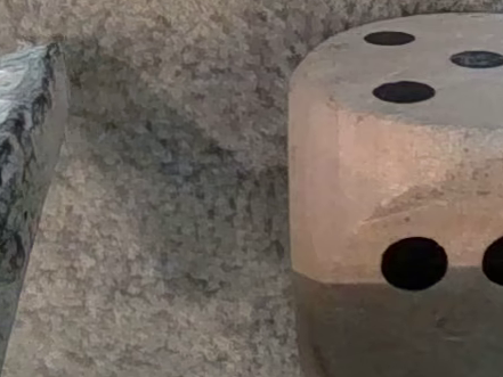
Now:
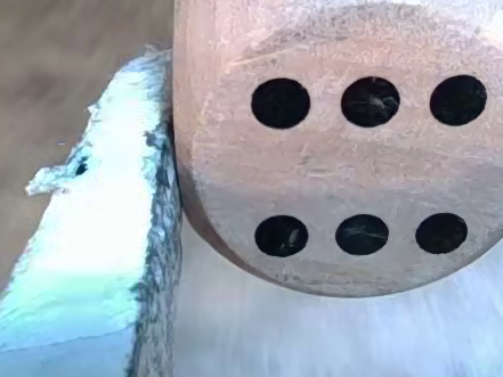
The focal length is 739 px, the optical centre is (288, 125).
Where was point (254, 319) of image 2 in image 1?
out of view
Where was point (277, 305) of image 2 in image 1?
out of view
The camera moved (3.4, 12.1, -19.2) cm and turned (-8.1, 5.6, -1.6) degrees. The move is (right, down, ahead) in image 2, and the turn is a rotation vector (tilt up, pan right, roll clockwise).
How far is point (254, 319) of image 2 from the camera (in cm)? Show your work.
In image 1: out of view, so can't triangulate
Estimated depth ≈ 49.9 cm
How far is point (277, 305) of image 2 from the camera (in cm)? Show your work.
In image 1: out of view, so can't triangulate
Estimated depth ≈ 49.3 cm
